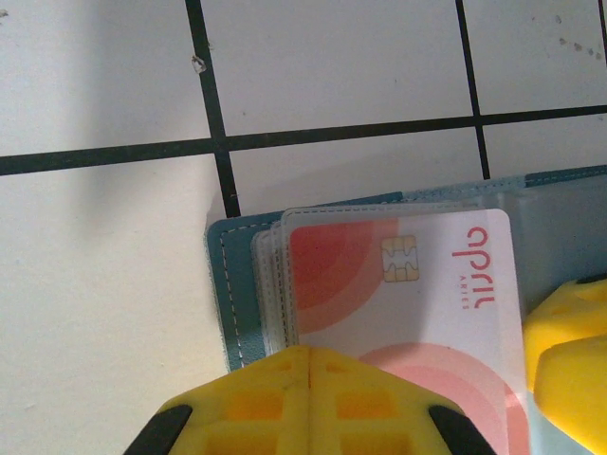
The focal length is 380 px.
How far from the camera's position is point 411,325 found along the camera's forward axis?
0.094m

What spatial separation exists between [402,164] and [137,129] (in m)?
0.081

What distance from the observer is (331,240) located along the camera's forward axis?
0.096m

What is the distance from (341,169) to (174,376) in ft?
0.241

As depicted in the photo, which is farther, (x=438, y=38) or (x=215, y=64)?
(x=438, y=38)

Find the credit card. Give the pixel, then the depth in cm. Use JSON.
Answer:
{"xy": [417, 303], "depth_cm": 9.4}

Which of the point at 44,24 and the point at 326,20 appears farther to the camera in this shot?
the point at 326,20

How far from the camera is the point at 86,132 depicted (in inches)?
3.34

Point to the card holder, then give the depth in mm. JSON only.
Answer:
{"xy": [230, 294], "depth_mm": 97}

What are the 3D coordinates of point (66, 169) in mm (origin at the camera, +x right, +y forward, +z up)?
(-52, 83, 13)

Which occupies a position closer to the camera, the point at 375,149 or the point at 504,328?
the point at 504,328

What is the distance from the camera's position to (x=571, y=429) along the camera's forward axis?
3.03 inches

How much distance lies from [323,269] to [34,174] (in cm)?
6.9

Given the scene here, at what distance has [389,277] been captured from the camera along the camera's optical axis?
9.4 centimetres

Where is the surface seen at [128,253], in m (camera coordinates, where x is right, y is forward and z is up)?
(-0.041, 0.088, -0.006)

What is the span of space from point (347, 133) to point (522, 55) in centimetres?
9.6

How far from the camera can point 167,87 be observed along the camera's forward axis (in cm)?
9.3

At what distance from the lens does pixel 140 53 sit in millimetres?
90

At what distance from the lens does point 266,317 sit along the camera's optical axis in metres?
0.098
